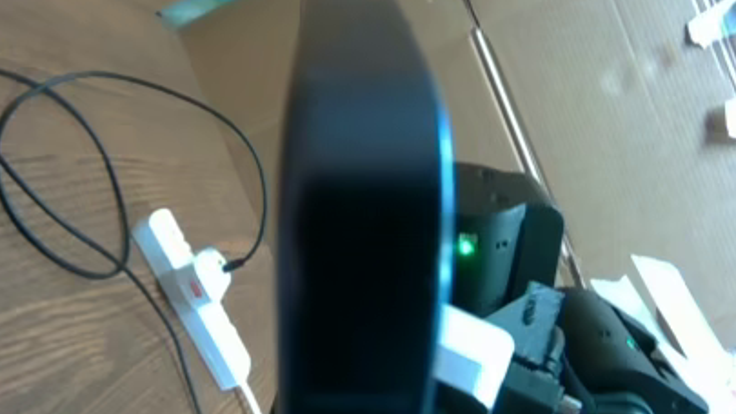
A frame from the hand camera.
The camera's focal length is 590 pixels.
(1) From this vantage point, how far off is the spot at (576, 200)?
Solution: Roughly 37.4 in.
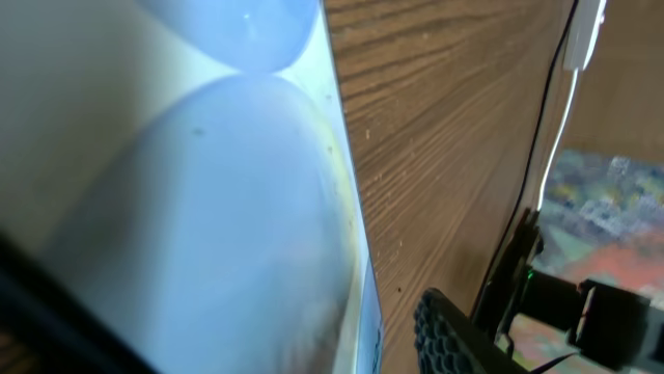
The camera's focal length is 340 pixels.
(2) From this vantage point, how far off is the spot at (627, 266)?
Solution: Roughly 35.2 in.
